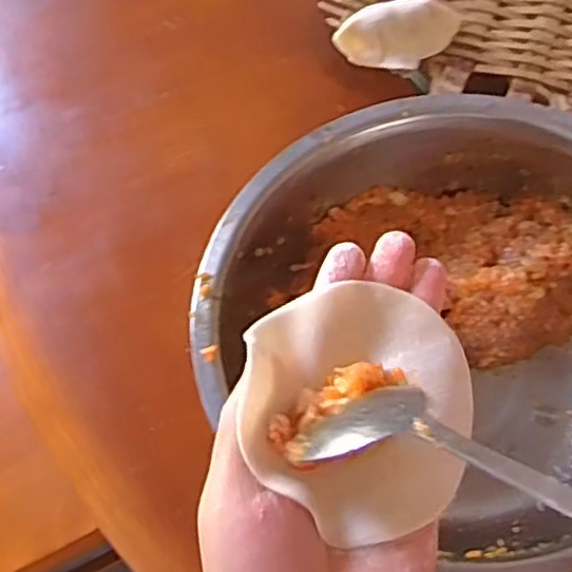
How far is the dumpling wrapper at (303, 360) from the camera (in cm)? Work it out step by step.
Opposite edges: (350, 281), (350, 548)
Actual size: about 8.7 cm
Apparent size = 548 - 281 = 267 px
Focal length: about 720 px
Depth = focal length * actual size / apparent size = 720 * 8.7 / 267 = 23.5 cm
